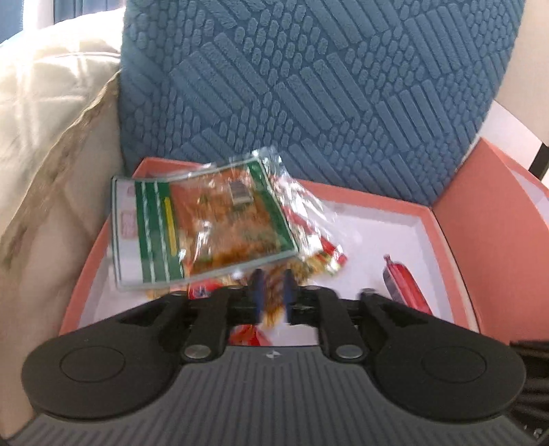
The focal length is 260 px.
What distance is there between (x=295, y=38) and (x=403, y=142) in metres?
0.148

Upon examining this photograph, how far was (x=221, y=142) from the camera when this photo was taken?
22.3 centimetres

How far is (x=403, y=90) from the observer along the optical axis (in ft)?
0.588

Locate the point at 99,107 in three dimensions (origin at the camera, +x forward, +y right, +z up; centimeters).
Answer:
(13.7, -12.7, 7.7)

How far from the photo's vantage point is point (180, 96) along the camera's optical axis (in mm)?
179

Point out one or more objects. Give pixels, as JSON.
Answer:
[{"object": "brown snack packet", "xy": [275, 295]}]

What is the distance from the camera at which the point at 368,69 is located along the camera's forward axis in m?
0.165

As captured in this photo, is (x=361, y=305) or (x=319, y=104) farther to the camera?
(x=319, y=104)

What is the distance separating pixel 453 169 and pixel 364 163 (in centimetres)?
11.8

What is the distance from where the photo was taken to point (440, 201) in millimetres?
282

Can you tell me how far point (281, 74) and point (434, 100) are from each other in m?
0.139

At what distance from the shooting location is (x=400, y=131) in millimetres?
216

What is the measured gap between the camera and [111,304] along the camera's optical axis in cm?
17.1

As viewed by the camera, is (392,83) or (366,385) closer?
(366,385)

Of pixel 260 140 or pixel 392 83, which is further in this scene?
pixel 260 140

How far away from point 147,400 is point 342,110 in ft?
0.731

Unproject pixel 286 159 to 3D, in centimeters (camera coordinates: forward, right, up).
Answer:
(24.2, 0.8, 5.5)

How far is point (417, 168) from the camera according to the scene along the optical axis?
0.835 ft
